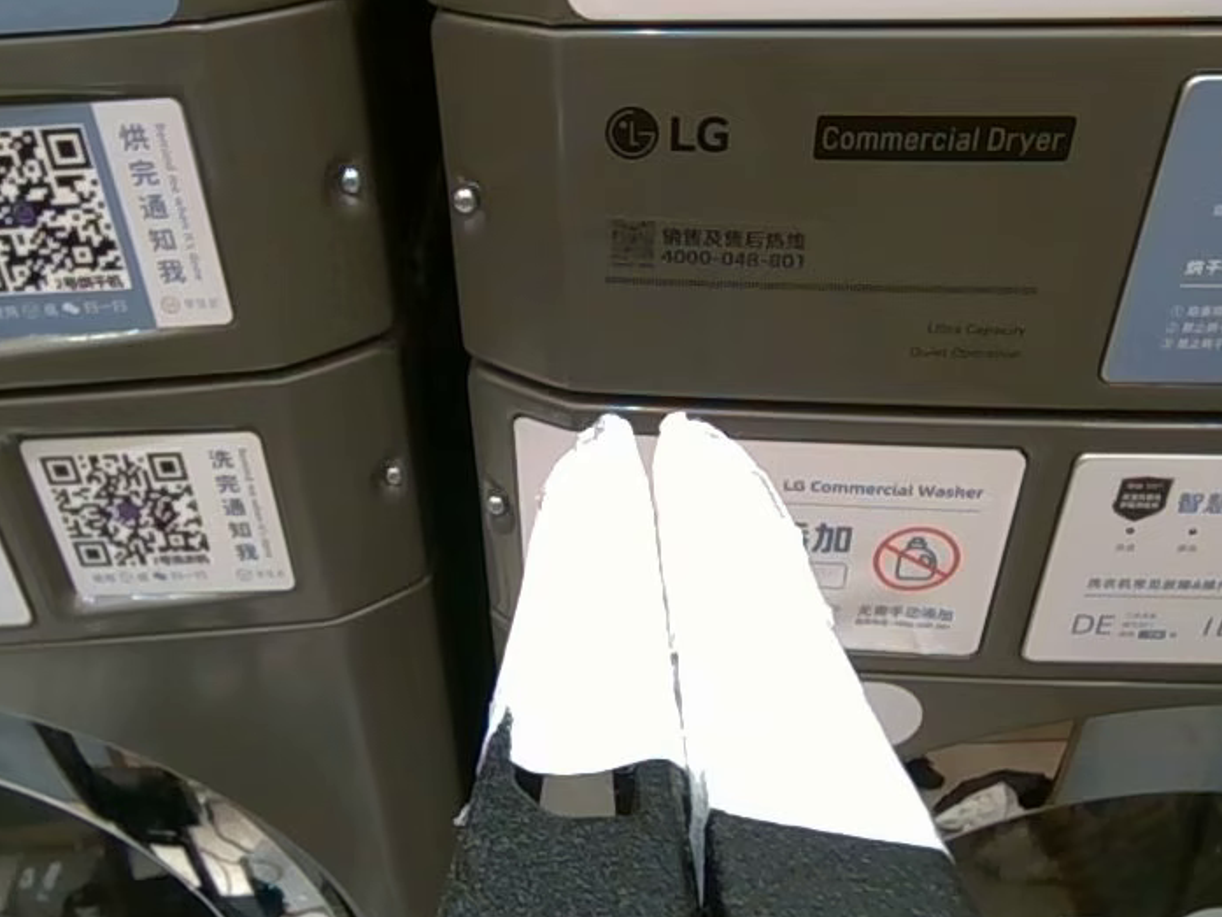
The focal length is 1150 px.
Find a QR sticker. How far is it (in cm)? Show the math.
Position in the image: (14, 183)
Edges: (15, 126), (24, 291)
Size in pixels = √((24 - 15)² + (291 - 126)²) = 165 px
True size ≈ 6.1 cm
Depth = focal length · true size / size in pixels = 1150 · 6.1 / 165 = 42.5 cm
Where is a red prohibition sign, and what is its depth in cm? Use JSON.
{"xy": [919, 556], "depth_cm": 46.4}
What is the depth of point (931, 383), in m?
0.412
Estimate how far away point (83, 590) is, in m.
0.524
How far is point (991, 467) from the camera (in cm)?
43.4
